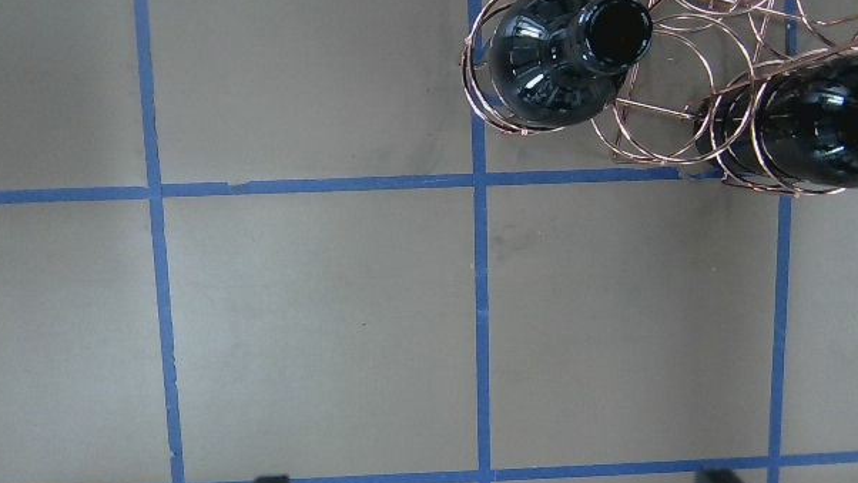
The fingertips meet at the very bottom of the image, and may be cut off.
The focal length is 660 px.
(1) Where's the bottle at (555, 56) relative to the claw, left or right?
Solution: Right, as far as I can tell.
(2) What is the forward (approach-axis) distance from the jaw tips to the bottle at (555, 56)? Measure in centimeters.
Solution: Something like 16.7 centimeters.
